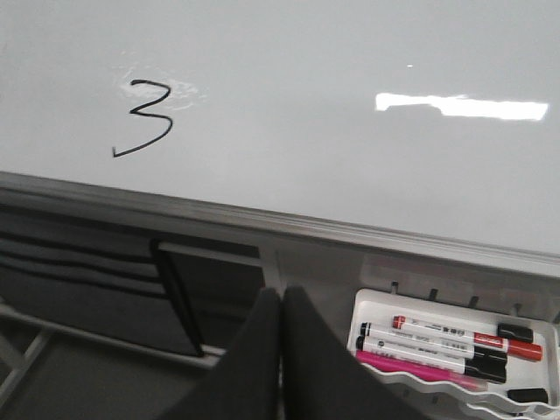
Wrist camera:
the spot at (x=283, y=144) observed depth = 37 cm.
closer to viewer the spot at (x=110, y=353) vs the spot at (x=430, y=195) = The spot at (x=430, y=195).
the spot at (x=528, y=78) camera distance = 30 cm.
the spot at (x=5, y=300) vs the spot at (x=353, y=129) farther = The spot at (x=5, y=300).
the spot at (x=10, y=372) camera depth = 112 cm.
